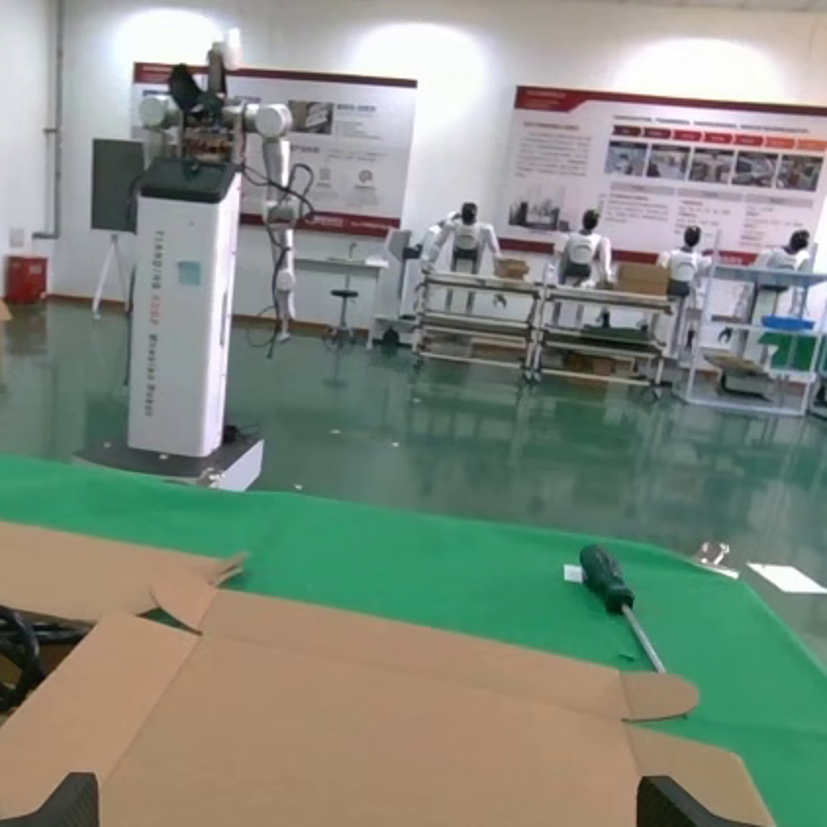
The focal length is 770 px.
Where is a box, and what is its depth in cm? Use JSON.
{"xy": [639, 279], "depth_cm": 587.2}
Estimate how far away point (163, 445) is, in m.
2.593
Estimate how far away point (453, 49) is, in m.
6.079
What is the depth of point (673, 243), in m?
6.143
